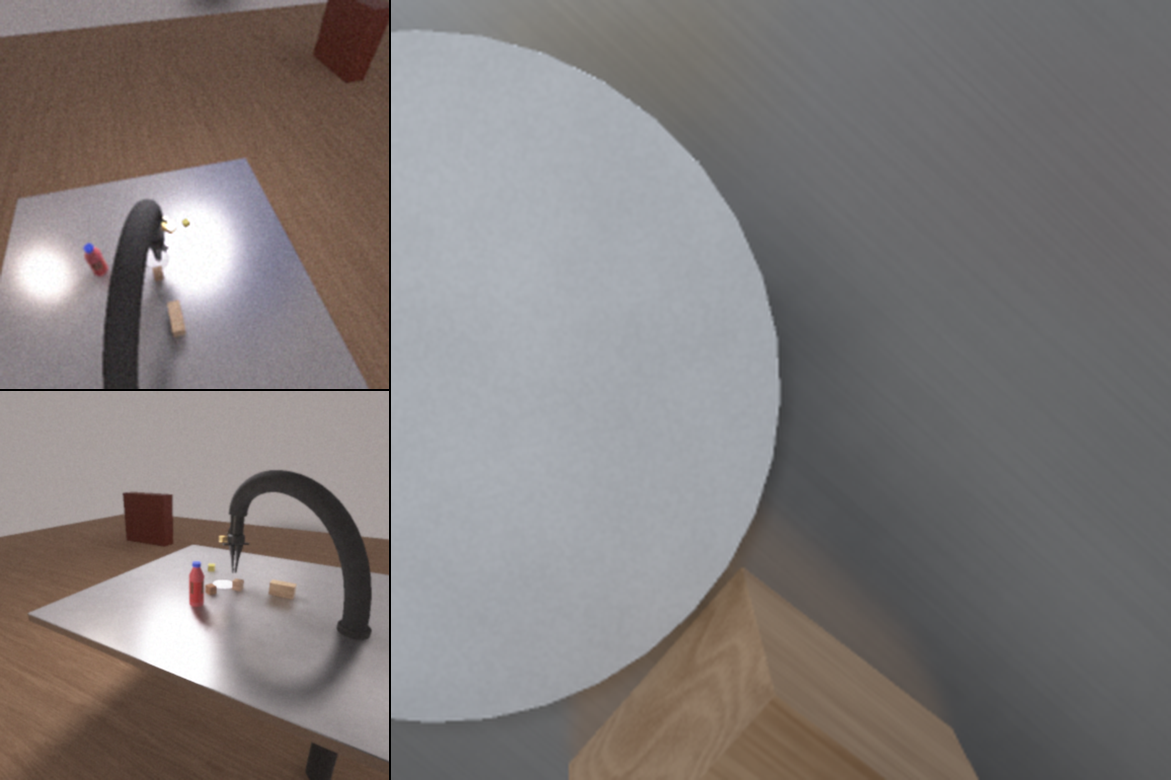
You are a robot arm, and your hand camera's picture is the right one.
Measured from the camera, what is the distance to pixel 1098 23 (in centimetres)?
16.5

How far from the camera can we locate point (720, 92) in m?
0.162

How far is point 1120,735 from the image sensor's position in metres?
0.188

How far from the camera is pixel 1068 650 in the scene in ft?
0.606

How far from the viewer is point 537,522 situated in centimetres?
16.7

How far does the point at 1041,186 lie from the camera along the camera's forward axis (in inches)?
6.66

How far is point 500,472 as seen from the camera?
0.542ft

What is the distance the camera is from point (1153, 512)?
181mm
